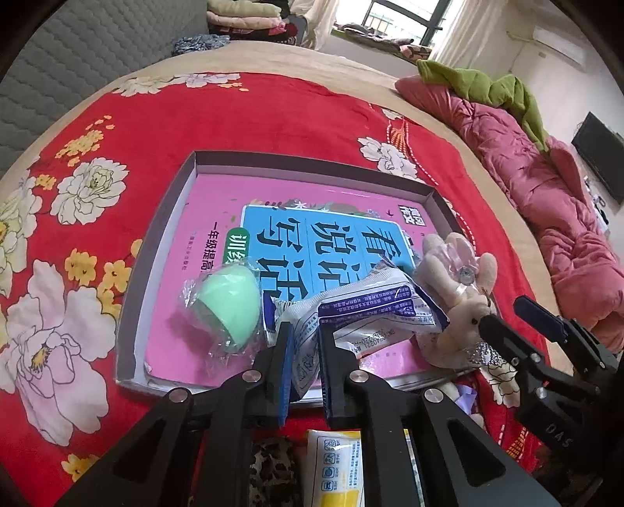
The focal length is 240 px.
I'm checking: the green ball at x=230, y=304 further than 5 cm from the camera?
yes

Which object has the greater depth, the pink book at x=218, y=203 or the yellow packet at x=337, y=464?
the pink book

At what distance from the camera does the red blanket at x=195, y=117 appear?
roughly 27.9 cm

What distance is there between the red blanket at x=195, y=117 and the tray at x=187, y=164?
roughly 15.0 cm

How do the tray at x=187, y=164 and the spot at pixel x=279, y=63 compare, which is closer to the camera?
the tray at x=187, y=164

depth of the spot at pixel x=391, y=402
roughly 6.1 cm

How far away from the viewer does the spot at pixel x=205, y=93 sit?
roughly 32.3 cm

